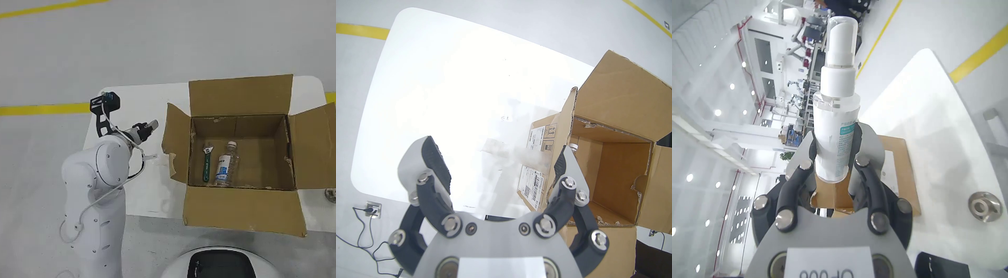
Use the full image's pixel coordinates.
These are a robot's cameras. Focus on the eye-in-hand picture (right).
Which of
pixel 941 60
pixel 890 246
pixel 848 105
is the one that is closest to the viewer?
pixel 890 246

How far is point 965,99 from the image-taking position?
727mm

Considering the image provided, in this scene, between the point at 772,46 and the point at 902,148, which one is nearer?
the point at 902,148

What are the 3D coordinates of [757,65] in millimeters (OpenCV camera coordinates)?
(-3914, -3403, 6070)

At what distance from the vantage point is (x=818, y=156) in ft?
0.401

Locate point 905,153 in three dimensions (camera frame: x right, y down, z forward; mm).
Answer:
(230, 63, 405)

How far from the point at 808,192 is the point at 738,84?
7.400 m

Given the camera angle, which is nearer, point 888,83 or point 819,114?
point 819,114

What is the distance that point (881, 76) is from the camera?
1677mm

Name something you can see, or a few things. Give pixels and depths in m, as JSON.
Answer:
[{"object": "white spray bottle", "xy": [836, 110], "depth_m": 0.088}]

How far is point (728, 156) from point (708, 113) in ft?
6.636

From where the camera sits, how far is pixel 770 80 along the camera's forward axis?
6.697 m

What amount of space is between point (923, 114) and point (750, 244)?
29.271 ft

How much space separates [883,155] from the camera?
9.0 centimetres

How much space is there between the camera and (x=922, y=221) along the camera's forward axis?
1.079 feet

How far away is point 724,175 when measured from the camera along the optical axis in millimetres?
5801

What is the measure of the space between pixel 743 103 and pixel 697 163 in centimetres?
334.7

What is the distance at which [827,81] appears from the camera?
8.4cm
